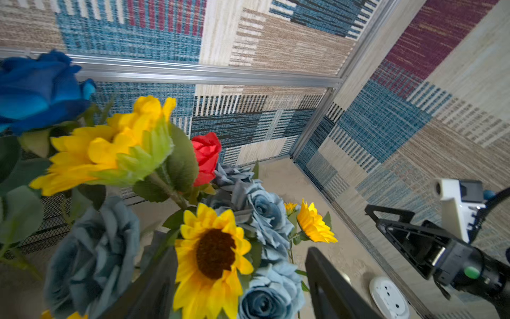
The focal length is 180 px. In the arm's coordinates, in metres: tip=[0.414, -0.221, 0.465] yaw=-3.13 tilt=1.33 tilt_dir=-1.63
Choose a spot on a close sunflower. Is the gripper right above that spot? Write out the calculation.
Close sunflower: pixel (112, 154)
Where the gripper would land: (228, 285)
Error right in the picture: about -0.084 m
Error up in the picture: about 0.039 m
Picture right, in the arm's axes = (cos(yaw), sin(yaw)) = (cos(-3.13), sin(-3.13)) = (-1.000, -0.012)
Picture up, in the arm's axes = (-sin(yaw), cos(yaw)) = (0.012, -1.000)
Move = error right * picture right + error up * picture up = -0.084 * (-1.000, -0.012) + 0.039 * (0.012, -1.000) = (0.084, -0.038) m
New position = tip + move = (0.414, -0.221) + (0.084, -0.038) = (0.498, -0.259) m
Distance to move = sqrt(0.084^2 + (-0.038)^2) = 0.092 m
Lined up (within 0.02 m)? 0.092 >= 0.02, so no
